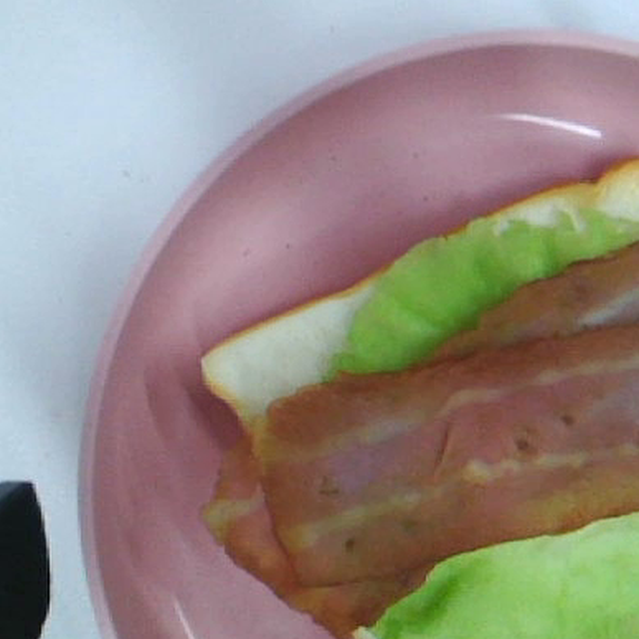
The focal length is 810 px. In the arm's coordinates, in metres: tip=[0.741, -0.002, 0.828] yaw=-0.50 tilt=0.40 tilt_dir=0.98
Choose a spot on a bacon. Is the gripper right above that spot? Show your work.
Bacon: pixel (403, 471)
Spot straight below the gripper: (347, 471)
Offset right in the picture ≈ 0.012 m
Offset up in the picture ≈ 0.001 m
Picture right, in the arm's axes = (cos(yaw), sin(yaw)) = (cos(-0.50), sin(-0.50)) = (0.878, -0.479)
Picture up, in the arm's axes = (-sin(yaw), cos(yaw)) = (0.479, 0.878)
Move = offset right × picture right + offset up × picture up = 0.012 × (0.878, -0.479) + 0.001 × (0.479, 0.878) = (0.011, -0.005) m
New position = tip + move = (0.741, -0.002) + (0.011, -0.005) = (0.752, -0.007) m
Distance to move = √(0.011² + (-0.005)²) = 0.012 m
Lined up (within 0.02 m)? 0.012 < 0.02, so yes
